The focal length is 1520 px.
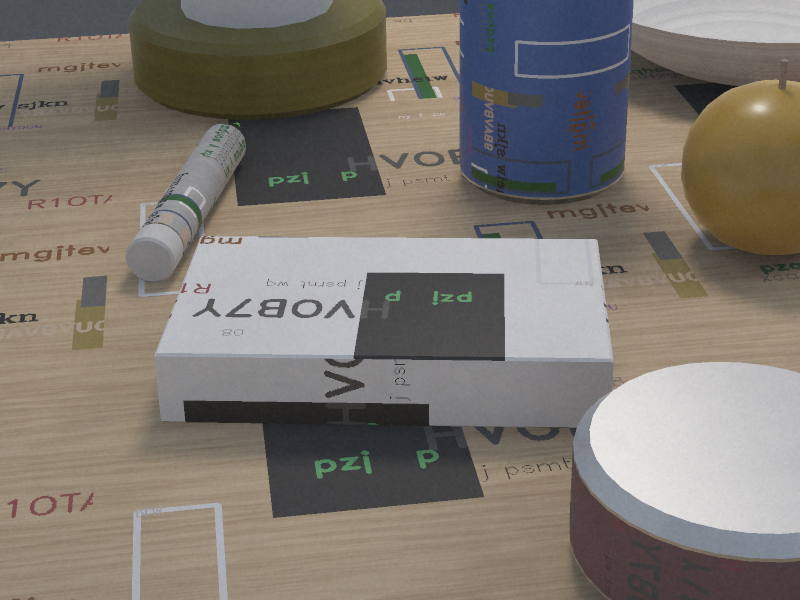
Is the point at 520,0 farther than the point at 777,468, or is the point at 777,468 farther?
the point at 520,0

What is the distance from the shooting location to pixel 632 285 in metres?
0.53

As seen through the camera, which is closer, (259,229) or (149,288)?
(149,288)

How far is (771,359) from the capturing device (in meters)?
0.48

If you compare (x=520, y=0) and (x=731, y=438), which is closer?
(x=731, y=438)

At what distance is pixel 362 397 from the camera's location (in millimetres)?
448

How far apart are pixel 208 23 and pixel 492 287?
262 millimetres

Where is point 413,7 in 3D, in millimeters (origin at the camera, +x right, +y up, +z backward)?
(31, 679, -3526)

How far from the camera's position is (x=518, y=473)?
43.0 cm

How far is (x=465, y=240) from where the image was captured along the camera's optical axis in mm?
508

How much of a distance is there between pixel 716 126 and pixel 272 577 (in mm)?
235

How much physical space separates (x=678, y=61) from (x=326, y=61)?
15.6cm

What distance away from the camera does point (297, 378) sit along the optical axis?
44.6 centimetres

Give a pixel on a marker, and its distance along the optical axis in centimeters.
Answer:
(186, 204), 55.6 centimeters

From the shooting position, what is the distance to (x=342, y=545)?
40.3cm

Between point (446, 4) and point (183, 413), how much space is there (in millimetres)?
3175

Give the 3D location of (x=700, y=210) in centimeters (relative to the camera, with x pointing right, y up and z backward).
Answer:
(10.6, 3.2, -53.5)

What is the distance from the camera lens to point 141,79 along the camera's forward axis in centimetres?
69.3
